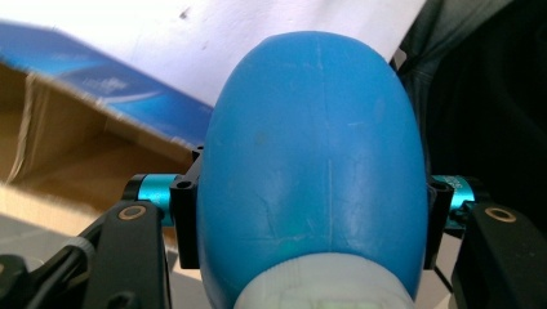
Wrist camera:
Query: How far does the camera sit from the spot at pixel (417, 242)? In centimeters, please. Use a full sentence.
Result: The spot at pixel (417, 242) sits 6.8 cm from the camera.
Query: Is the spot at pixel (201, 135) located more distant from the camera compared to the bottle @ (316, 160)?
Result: yep
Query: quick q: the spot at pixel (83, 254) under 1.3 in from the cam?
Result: nope
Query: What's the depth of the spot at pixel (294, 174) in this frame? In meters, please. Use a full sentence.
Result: The range from the camera to the spot at pixel (294, 174) is 0.065 m.
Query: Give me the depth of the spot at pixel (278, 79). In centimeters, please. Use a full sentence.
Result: From the lens, the spot at pixel (278, 79) is about 7.4 cm away.
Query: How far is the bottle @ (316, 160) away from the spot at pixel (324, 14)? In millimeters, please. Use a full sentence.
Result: As the crow flies, the bottle @ (316, 160) to the spot at pixel (324, 14) is 336 mm.
